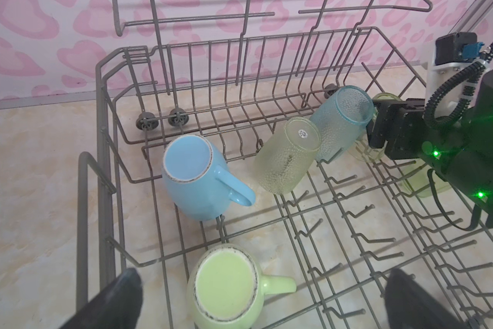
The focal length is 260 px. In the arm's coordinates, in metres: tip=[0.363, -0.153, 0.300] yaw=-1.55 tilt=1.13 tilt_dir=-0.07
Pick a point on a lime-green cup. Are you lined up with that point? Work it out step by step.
Lime-green cup: at (228, 287)
Going straight down, the gripper lands at: (225, 321)
Offset right in the picture ≈ 0.001 m
Offset up in the picture ≈ 0.023 m
Picture right, in the arm's axes = (cos(yaw), sin(yaw)) = (cos(-1.55), sin(-1.55)) = (0.021, -1.000)
Picture up, in the arm's axes = (-sin(yaw), cos(yaw)) = (1.000, 0.021)
Move = offset right × picture right + offset up × picture up = 0.001 × (0.021, -1.000) + 0.023 × (1.000, 0.021) = (0.023, -0.001) m
Target = tip + move = (0.363, -0.153) + (0.023, -0.001) = (0.386, -0.154) m
Distance to move = √(0.023² + (-0.001)²) = 0.023 m
Lined up (within 0.02 m)? 0.023 ≥ 0.02, so no
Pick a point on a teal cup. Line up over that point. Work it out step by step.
Teal cup: at (202, 186)
Going straight down, the gripper lands at: (225, 321)
Offset right in the picture ≈ -0.032 m
Offset up in the picture ≈ 0.116 m
Picture right, in the arm's axes = (cos(yaw), sin(yaw)) = (cos(-1.55), sin(-1.55)) = (0.021, -1.000)
Picture up, in the arm's axes = (-sin(yaw), cos(yaw)) = (1.000, 0.021)
Move = offset right × picture right + offset up × picture up = -0.032 × (0.021, -1.000) + 0.116 × (1.000, 0.021) = (0.115, 0.034) m
Target = tip + move = (0.363, -0.153) + (0.115, 0.034) = (0.478, -0.119) m
Distance to move = √(0.115² + 0.034²) = 0.120 m
Lined up already (within 0.02 m)? 0.120 ≥ 0.02, so no
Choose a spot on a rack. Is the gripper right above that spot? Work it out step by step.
Rack: at (348, 228)
Going straight down, the gripper lands at: (225, 321)
Offset right in the picture ≈ 0.205 m
Offset up in the picture ≈ 0.129 m
Picture right, in the arm's axes = (cos(yaw), sin(yaw)) = (cos(-1.55), sin(-1.55)) = (0.021, -1.000)
Picture up, in the arm's axes = (-sin(yaw), cos(yaw)) = (1.000, 0.021)
Move = offset right × picture right + offset up × picture up = 0.205 × (0.021, -1.000) + 0.129 × (1.000, 0.021) = (0.133, -0.202) m
Target = tip + move = (0.363, -0.153) + (0.133, -0.202) = (0.496, -0.355) m
Distance to move = √(0.133² + (-0.202)²) = 0.242 m
Lined up (within 0.02 m)? 0.242 ≥ 0.02, so no
